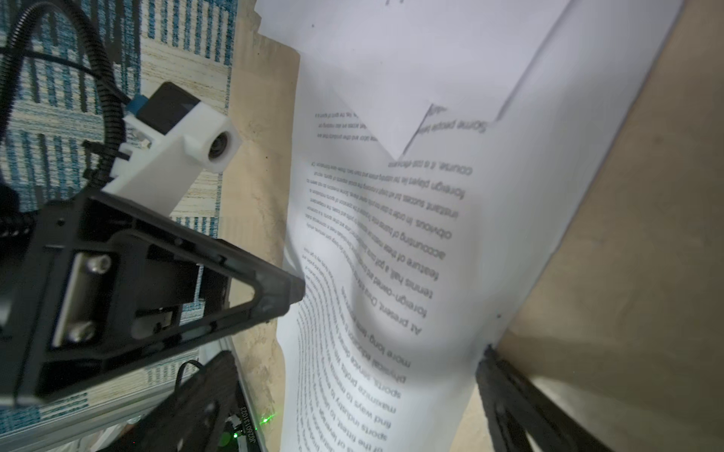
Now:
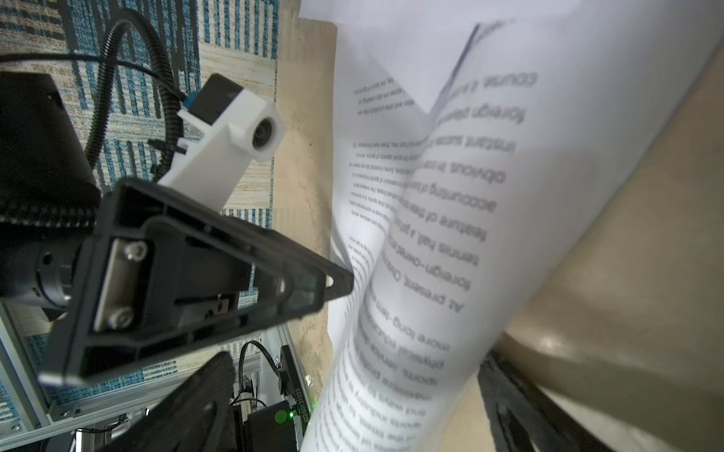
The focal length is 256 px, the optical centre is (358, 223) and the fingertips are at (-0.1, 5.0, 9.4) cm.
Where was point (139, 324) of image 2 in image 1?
[101, 337]
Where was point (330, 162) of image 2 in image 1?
[286, 176]
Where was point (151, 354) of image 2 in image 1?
[115, 367]
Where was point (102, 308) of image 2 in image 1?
[63, 322]
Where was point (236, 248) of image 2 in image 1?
[205, 260]
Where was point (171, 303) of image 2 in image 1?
[132, 315]
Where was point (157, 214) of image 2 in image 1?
[125, 228]
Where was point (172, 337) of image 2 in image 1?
[134, 349]
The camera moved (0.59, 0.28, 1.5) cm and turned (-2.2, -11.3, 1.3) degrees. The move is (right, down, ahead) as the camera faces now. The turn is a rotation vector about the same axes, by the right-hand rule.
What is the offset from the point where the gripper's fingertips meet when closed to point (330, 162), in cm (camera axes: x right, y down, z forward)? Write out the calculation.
Match in image 1: (286, 176)
Lens distortion: small
Corrected for the turn = (286, 176) rotated by (2.2, 11.3, -1.3) degrees = (337, 169)
Disparity in x = 337 − 330 = 7 px, too small to triangulate
Depth by eye ≈ 22.0 cm
Right of the camera ≈ -2.4 cm
Down from the camera ≈ -4.9 cm
Offset = (right, down, depth) − fingertips = (-2.4, -4.9, 22.0) − (-0.1, 5.0, 9.4) = (-2.3, -9.9, 12.6) cm
Would closing now pinch that exact spot? no
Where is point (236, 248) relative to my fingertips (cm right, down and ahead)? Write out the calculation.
Match in image 1: (205, 260)
Lens distortion: small
Corrected for the turn = (205, 260) rotated by (2.2, 11.3, -1.3) degrees = (268, 250)
Disparity in x = 268 − 236 = 32 px
Pixels from centre = 268 − 358 = -90 px
Depth = (focal length × move right − pixels from centre × move ahead) / disparity = (256 × 0.59 − (-90) × 1.5) / 32 = (151.04 − (-135)) / 32 = 286.04 / 32 = 8.9 cm
Right of the camera = (x − centre x) × depth / focal length = (236 − 358) × 8.9 / 256 = -4.2 cm
Down from the camera = (y − centre y) × depth / focal length = (248 − 223) × 8.9 / 256 = 0.9 cm
Offset = (right, down, depth) − fingertips = (-4.2, 0.9, 8.9) − (-0.1, 5.0, 9.4) = (-4.1, -4.1, -0.5) cm
Would closing now pinch that exact spot? no
